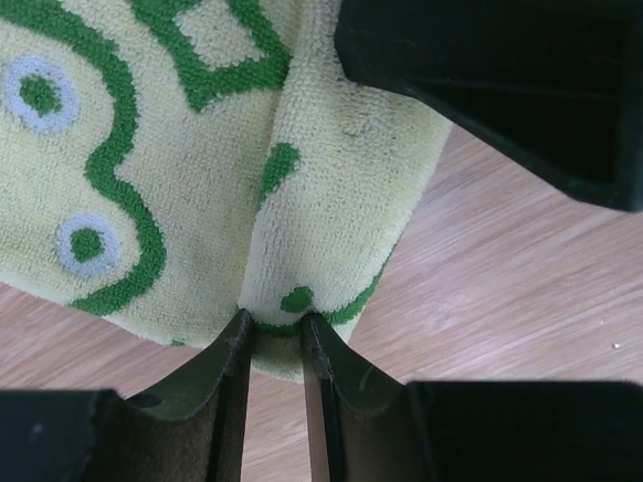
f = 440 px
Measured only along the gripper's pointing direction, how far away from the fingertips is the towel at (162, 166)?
24 mm
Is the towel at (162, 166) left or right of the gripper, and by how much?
left by 34 mm
